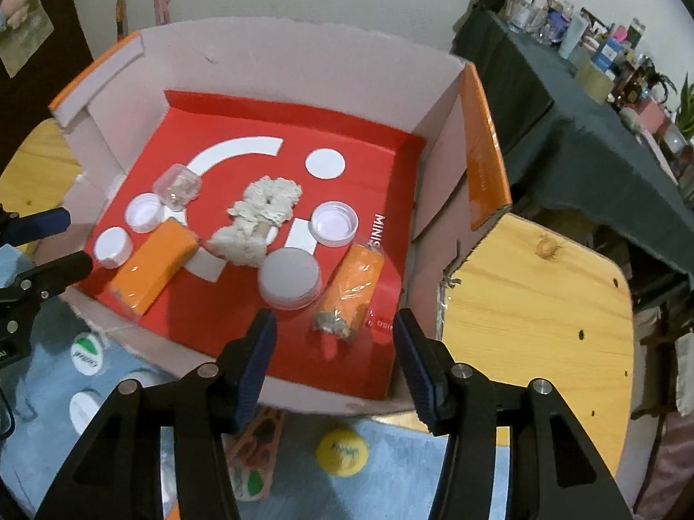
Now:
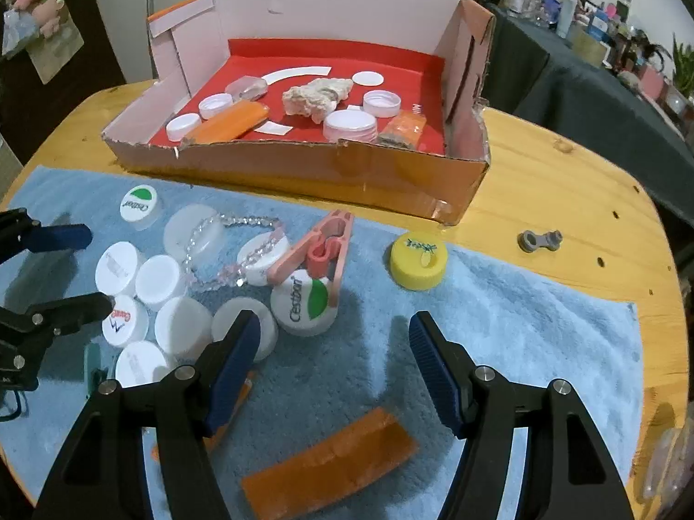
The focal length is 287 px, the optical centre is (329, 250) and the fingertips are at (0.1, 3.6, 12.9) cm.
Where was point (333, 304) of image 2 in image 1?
[267, 490]
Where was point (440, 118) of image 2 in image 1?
[406, 235]
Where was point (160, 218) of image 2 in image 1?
[104, 373]
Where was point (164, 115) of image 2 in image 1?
[95, 208]
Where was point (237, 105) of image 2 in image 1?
[163, 228]
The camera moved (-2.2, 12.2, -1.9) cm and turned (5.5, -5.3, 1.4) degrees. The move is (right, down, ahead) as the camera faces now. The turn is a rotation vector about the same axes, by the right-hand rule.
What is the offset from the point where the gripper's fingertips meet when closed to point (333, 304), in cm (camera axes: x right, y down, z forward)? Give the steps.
In image 1: (267, 490)
Lens distortion: too large to triangulate
Depth ≈ 12.7 cm
Right of the camera = (x - centre x) * depth / focal length = (333 - 329) * 12.7 / 287 = 0.2 cm
Down from the camera = (y - centre y) * depth / focal length = (304 - 250) * 12.7 / 287 = 2.4 cm
From the fingertips = (right, down, depth) - fingertips = (0.2, 2.4, 12.7) - (0.1, 3.6, 12.9) = (0.1, -1.2, -0.2) cm
Between the fingers? maybe
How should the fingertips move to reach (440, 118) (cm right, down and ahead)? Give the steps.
In image 1: (406, 235)
Lens distortion: too large to triangulate
Depth ≈ 20.8 cm
Right of the camera ≈ 9.3 cm
Down from the camera ≈ -11.0 cm
From the fingertips = (right, down, depth) - fingertips = (9.3, -11.0, 20.8) - (0.1, 3.6, 12.9) = (9.2, -14.6, 7.9) cm
Between the fingers? no
